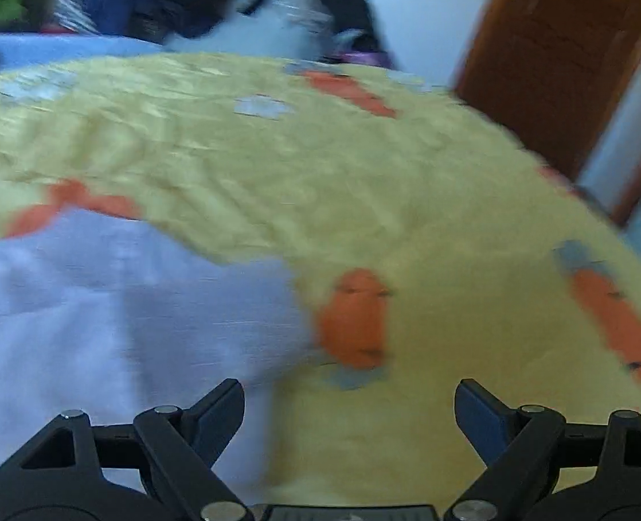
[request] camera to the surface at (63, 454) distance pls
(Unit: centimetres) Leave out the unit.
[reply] 7.7
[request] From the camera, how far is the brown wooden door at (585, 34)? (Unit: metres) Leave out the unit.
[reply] 1.542
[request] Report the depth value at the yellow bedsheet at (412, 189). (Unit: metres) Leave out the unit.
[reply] 0.386
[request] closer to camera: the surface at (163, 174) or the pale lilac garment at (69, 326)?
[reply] pale lilac garment at (69, 326)
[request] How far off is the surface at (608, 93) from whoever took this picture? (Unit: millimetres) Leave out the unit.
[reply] 1688
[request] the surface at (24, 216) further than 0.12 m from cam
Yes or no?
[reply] Yes
